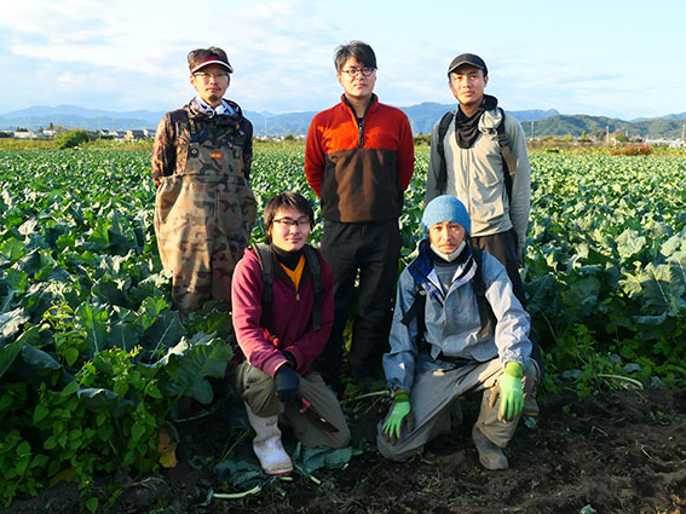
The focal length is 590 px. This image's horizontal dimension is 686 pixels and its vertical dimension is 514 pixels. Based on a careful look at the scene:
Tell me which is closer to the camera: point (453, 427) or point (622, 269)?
point (453, 427)

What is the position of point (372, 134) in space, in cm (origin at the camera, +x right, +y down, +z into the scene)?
(20, -82, 399)

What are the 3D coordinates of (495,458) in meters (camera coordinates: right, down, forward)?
(0.82, 1.09, 3.23)

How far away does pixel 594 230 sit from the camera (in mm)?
6194

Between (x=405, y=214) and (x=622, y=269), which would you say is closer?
(x=622, y=269)

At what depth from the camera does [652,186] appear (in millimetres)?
13782

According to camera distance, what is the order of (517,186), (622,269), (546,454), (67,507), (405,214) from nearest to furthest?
(67,507), (546,454), (517,186), (622,269), (405,214)

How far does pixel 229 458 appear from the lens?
10.6 ft

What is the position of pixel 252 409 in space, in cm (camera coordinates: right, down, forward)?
(-49, 82, 322)

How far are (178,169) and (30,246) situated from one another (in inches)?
75.2

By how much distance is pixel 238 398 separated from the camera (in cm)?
363

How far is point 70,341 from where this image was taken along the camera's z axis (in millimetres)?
2817

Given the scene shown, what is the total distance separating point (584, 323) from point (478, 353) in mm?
2039

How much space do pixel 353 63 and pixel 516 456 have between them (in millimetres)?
2553

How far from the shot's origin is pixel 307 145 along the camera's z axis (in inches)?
167

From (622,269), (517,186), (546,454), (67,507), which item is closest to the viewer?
(67,507)

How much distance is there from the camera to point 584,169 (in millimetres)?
21577

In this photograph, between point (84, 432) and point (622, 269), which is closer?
point (84, 432)

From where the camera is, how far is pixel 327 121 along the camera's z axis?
4.10 metres

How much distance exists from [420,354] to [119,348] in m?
1.83

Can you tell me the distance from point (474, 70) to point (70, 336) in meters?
2.85

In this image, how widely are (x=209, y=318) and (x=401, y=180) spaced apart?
170cm

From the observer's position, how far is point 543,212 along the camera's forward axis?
9591mm
